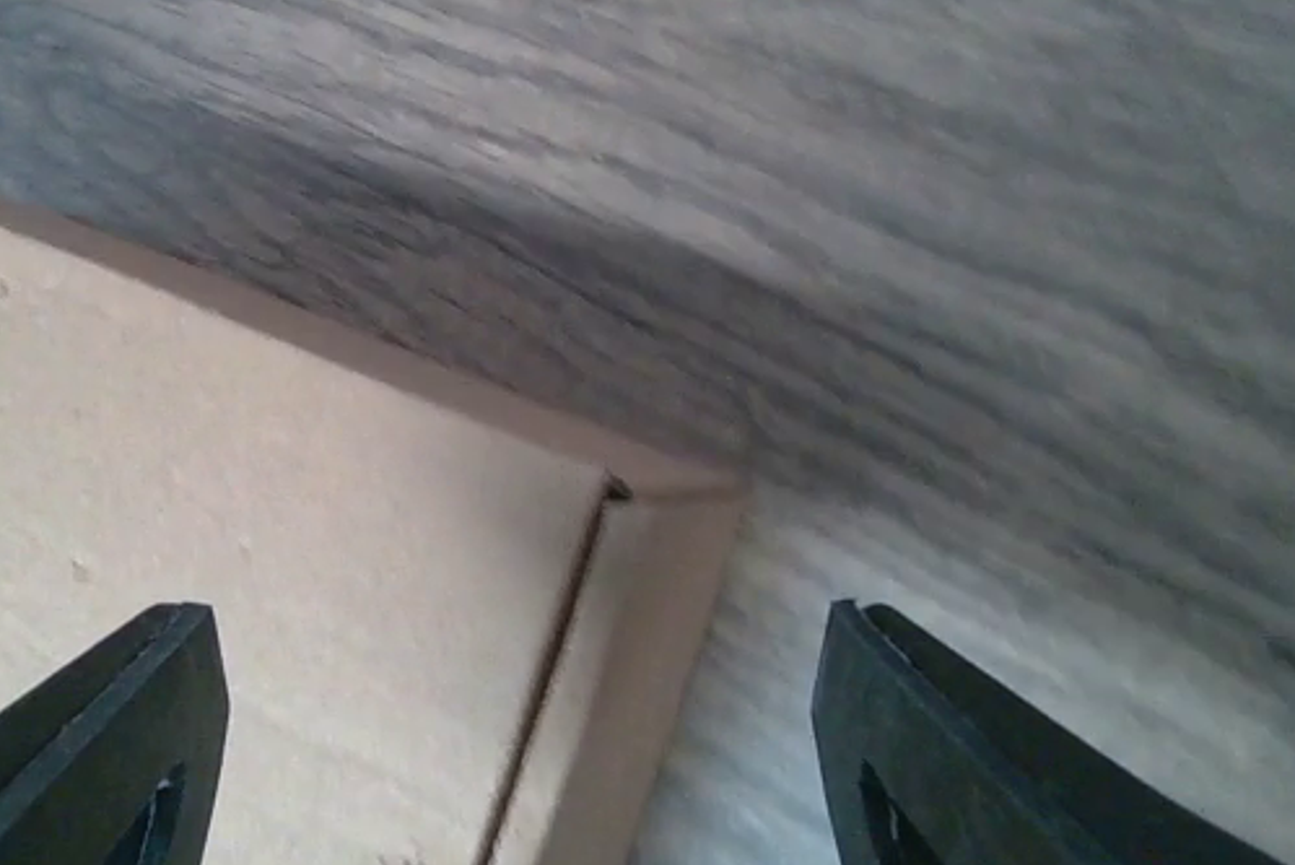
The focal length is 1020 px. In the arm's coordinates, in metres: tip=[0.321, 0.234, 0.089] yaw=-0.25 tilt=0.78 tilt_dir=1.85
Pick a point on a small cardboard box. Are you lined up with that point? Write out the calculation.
Small cardboard box: pixel (32, 429)
Going straight down, the gripper lands at: (626, 634)
Error right in the picture ~ -0.102 m
Error up in the picture ~ 0.028 m
Picture right, in the arm's axes = (cos(yaw), sin(yaw)) = (cos(-0.25), sin(-0.25)) = (0.969, -0.247)
Picture up, in the arm's axes = (-sin(yaw), cos(yaw)) = (0.247, 0.969)
Move = error right * picture right + error up * picture up = -0.102 * (0.969, -0.247) + 0.028 * (0.247, 0.969) = (-0.092, 0.052) m
Target = tip + move = (0.321, 0.234) + (-0.092, 0.052) = (0.229, 0.286) m
Distance to move = sqrt((-0.092)**2 + 0.052**2) = 0.106 m
Lined up (within 0.02 m)? 0.106 >= 0.02, so no
